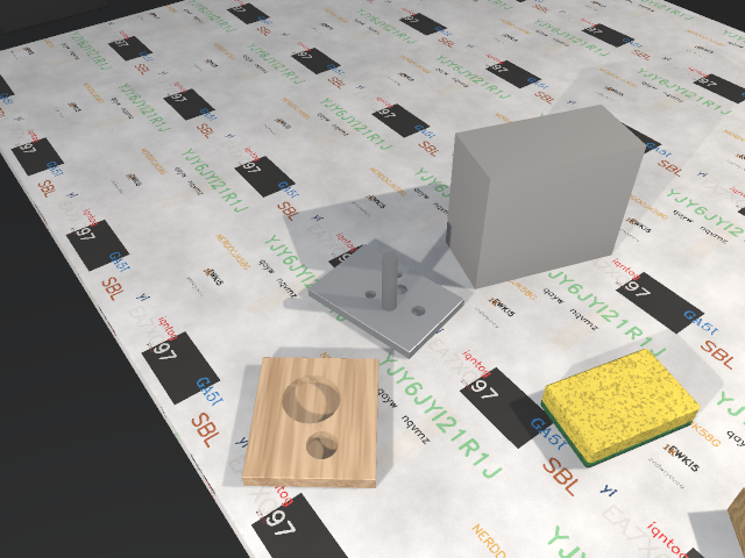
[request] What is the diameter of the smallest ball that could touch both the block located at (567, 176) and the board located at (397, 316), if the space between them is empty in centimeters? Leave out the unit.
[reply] 2.4
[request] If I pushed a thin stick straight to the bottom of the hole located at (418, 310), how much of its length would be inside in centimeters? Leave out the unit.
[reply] 0.6
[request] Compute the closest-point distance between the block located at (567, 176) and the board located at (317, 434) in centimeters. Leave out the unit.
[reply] 12.7
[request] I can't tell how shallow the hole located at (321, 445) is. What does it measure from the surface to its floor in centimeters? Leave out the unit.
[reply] 0.9
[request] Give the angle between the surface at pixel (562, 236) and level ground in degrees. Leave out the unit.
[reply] 90
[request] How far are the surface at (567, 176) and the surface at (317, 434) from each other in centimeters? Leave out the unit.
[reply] 29.2
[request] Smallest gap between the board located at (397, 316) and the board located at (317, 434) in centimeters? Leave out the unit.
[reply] 2.3
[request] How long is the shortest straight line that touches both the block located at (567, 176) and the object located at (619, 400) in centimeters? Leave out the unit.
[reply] 12.5
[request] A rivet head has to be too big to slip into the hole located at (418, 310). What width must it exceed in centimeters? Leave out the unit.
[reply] 1.2
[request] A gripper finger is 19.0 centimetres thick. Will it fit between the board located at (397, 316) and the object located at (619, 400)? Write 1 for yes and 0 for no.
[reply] 0
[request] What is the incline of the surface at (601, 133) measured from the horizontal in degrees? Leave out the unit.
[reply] 0
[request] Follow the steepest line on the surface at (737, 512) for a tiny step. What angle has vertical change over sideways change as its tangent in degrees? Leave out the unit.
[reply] 90
